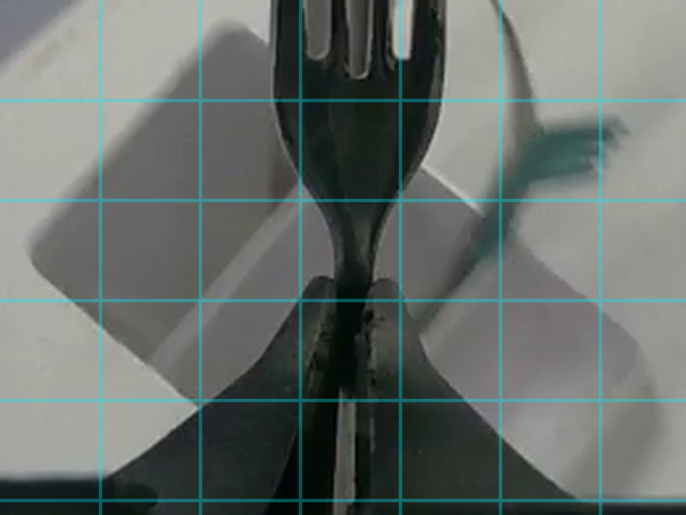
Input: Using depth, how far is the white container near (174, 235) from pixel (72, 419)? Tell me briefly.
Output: 15.5 centimeters or so.
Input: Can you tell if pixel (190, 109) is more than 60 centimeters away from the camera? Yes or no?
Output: no
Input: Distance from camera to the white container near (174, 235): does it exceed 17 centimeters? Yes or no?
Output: yes
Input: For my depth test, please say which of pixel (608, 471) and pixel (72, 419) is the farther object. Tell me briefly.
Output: Pixel (72, 419) sits farther back.
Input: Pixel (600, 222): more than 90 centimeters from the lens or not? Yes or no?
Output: no
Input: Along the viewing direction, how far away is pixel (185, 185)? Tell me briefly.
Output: I'd estimate 30.8 centimeters.
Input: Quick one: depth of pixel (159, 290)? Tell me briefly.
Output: Looks like 30.6 centimeters.
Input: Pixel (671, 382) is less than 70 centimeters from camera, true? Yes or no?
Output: yes
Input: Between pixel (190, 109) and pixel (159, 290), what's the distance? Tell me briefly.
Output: 5.4 centimeters or so.
